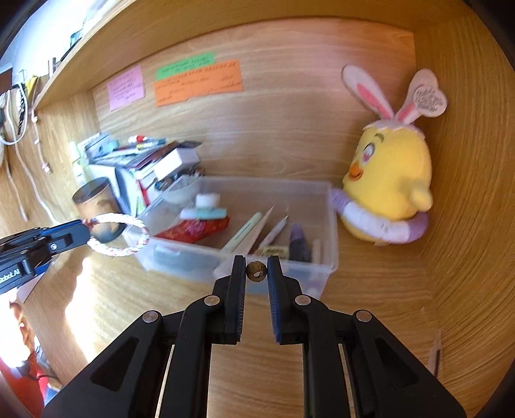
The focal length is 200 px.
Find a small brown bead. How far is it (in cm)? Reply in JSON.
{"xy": [256, 271], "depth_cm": 11.8}
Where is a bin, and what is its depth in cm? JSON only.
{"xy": [180, 260], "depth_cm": 22.3}
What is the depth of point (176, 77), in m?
0.316
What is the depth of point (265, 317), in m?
0.201
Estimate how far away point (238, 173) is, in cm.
41.5
